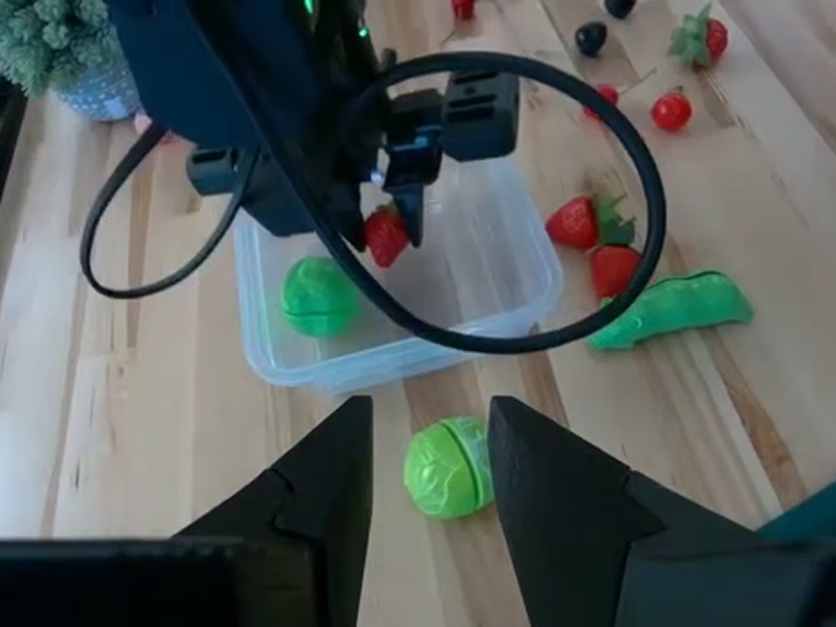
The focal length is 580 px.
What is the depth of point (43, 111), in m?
0.57
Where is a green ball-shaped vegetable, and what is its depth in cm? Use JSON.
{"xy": [446, 471], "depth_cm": 29.0}
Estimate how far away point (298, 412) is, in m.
0.36
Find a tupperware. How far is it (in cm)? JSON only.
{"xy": [517, 284], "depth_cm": 37.1}
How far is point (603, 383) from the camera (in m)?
0.34
